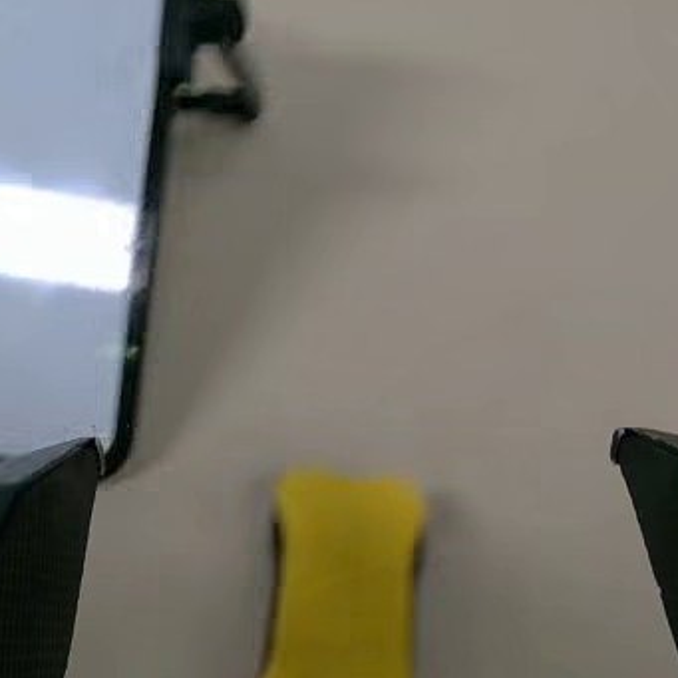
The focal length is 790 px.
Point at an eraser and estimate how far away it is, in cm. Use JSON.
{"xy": [342, 635], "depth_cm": 17.2}
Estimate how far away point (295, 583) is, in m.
0.177
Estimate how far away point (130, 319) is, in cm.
20.5
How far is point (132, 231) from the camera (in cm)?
20.6
